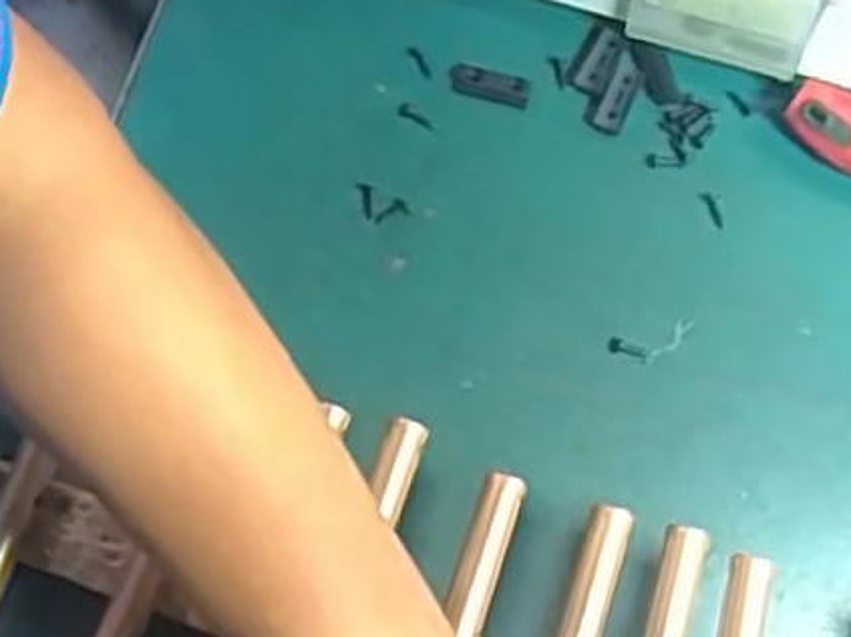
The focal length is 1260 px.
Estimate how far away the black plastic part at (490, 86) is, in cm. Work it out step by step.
Opposite edges: (448, 75), (530, 96)
True size ≈ 4.1 cm
Size in pixels = sqrt((530 - 448)^2 + (96 - 75)^2) = 85 px
Depth = focal length * true size / size in pixels = 1260 * 4.1 / 85 = 60.8 cm
